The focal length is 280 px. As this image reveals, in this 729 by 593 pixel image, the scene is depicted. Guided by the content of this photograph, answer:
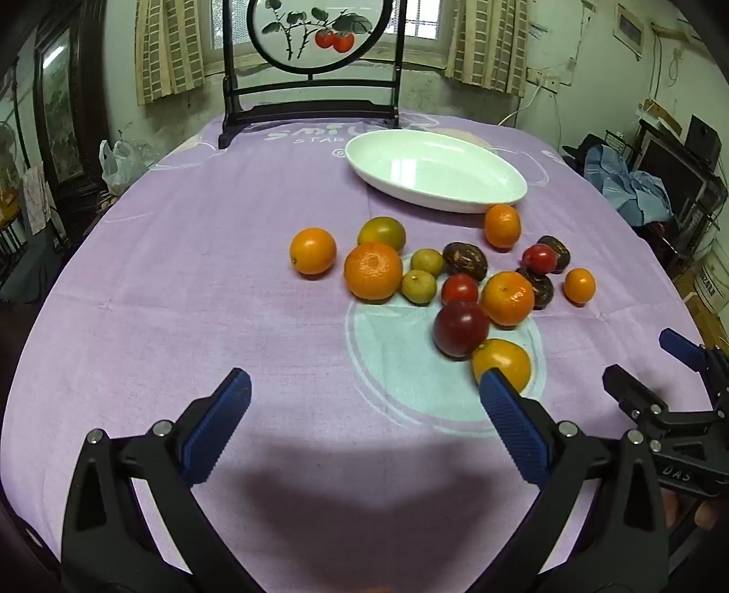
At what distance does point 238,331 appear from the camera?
18.8 centimetres

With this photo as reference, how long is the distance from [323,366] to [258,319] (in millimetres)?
62

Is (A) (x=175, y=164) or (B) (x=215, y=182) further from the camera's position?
(A) (x=175, y=164)

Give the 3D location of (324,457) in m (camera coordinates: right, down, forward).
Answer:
(-0.022, 0.094, 0.136)

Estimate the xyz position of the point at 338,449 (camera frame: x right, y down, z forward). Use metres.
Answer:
(-0.014, 0.090, 0.139)

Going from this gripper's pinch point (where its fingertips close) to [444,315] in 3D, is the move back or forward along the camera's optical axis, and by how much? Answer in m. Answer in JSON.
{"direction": "forward", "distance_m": 0.044}

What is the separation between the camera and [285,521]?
0.11 m

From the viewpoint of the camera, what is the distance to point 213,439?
0.07 metres

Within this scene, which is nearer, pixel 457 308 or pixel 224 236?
pixel 457 308

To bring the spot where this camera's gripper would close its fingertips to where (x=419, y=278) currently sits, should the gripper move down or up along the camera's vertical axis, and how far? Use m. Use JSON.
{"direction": "up", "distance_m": 0.043}

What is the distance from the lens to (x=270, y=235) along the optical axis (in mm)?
260

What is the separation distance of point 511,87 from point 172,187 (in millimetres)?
1134

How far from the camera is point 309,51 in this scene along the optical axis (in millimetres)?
384

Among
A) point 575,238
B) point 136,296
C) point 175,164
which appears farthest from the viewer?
point 175,164

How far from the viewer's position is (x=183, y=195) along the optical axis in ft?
1.00

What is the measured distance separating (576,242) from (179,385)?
44.7 centimetres

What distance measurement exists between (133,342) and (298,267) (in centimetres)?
15.8

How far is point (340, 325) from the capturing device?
0.20 meters

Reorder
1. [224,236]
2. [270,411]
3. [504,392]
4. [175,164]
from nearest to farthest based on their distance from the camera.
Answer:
[504,392]
[270,411]
[224,236]
[175,164]

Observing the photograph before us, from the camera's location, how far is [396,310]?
0.688 ft

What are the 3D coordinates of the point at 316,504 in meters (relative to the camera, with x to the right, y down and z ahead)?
(-0.025, 0.115, 0.116)

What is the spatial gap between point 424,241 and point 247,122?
48.6 cm

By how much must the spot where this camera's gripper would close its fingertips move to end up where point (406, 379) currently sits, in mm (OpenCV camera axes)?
(27, 22, 41)

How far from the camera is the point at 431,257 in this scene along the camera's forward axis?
0.22m

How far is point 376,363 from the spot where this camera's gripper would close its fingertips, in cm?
5.1

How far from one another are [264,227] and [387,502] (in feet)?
0.85
